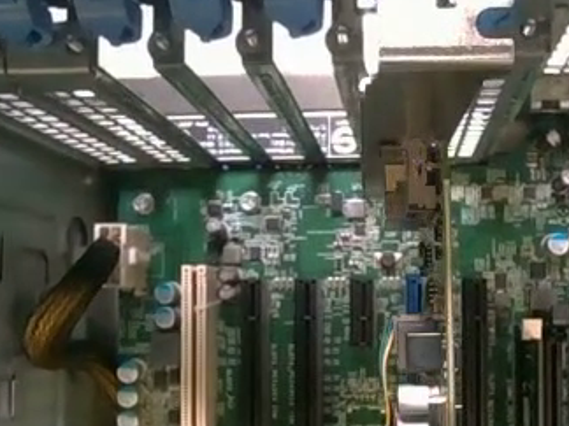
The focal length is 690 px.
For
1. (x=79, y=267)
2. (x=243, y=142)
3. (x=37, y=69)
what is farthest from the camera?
(x=243, y=142)

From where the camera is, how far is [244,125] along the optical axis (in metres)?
0.218

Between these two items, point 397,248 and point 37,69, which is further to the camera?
point 397,248

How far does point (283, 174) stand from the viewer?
26.9cm

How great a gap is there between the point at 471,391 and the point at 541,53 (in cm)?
13.2

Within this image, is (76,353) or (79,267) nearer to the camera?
(79,267)

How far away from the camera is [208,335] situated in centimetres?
25.3

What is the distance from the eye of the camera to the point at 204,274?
0.833 feet

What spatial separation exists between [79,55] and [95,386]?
0.143 m

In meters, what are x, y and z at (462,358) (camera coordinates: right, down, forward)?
(0.065, 0.053, 0.245)

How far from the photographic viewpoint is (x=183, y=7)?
0.497 ft

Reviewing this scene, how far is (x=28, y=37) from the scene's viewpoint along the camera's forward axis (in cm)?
16.3

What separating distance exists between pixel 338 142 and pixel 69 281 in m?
0.097

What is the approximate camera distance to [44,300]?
206 mm

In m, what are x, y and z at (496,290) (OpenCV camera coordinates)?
(0.078, 0.028, 0.249)

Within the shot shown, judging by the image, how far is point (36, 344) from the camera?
0.675 feet

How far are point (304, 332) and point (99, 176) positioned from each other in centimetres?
9.9

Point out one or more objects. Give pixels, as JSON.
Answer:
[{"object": "gpu", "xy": [448, 318]}]
